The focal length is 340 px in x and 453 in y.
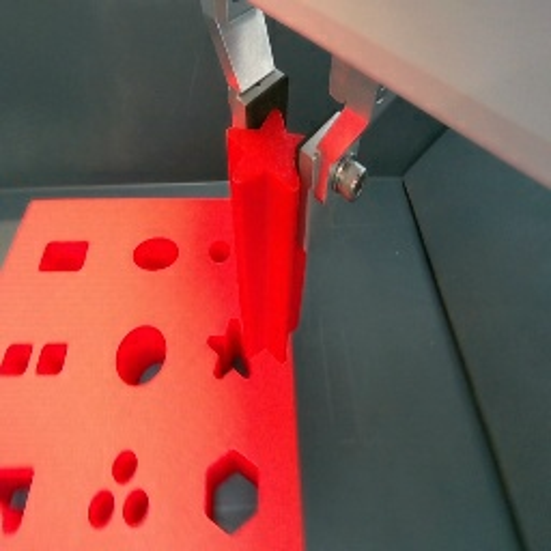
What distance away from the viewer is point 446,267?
326 millimetres

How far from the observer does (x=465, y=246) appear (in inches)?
12.45

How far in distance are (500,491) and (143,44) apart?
1.334 feet

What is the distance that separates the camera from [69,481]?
0.20 meters

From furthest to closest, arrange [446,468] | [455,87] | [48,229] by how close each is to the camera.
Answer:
[48,229] → [446,468] → [455,87]

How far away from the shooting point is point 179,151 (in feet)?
1.20

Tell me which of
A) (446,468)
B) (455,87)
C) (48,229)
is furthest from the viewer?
(48,229)

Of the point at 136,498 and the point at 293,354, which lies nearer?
the point at 136,498

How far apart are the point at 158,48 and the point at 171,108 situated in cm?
4.5

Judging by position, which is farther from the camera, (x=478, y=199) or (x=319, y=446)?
(x=478, y=199)

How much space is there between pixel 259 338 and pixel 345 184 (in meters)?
0.09

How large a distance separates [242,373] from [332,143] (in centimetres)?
19.1

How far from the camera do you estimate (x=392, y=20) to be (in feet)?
0.22

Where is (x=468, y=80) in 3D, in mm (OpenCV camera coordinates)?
(36, -27, 61)

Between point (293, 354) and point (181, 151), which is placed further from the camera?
point (181, 151)

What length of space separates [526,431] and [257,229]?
251 millimetres

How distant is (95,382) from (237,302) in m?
0.11

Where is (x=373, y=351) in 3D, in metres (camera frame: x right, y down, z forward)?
(0.094, 0.052, 0.302)

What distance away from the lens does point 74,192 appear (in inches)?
14.70

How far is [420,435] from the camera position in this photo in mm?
270

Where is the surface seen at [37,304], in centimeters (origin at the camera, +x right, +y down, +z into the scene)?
(-17.6, 1.7, 25.3)

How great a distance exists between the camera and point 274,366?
0.784 feet

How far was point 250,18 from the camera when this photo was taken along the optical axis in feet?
0.38
